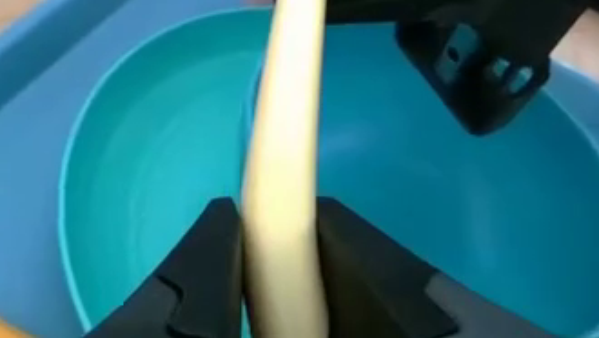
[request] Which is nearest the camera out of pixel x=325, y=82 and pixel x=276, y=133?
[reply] pixel x=276, y=133
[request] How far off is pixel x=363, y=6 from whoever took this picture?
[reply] about 13.8 cm
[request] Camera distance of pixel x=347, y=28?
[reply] about 24.8 cm
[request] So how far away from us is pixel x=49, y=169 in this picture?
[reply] about 25.6 cm
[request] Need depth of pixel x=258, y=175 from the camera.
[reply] about 9.9 cm
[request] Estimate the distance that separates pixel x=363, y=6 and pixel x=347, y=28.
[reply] about 11.2 cm
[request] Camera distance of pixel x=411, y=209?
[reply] about 27.9 cm
